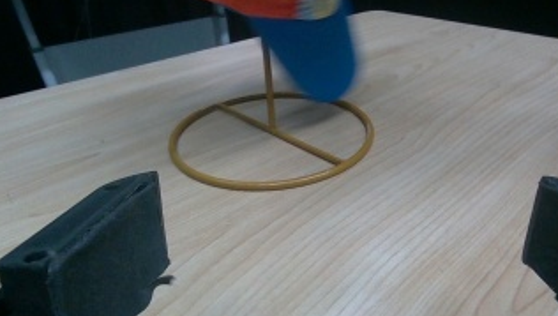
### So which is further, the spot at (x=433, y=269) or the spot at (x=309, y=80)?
The spot at (x=309, y=80).

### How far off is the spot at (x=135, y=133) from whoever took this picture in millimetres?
332 mm.

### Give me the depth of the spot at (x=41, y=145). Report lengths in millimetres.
324 mm.

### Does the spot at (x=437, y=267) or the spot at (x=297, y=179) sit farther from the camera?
The spot at (x=297, y=179).

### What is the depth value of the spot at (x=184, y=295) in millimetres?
179 mm.

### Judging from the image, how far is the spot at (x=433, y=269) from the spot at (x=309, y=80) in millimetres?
177 mm.

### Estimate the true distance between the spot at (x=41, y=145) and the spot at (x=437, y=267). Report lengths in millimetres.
311 mm.

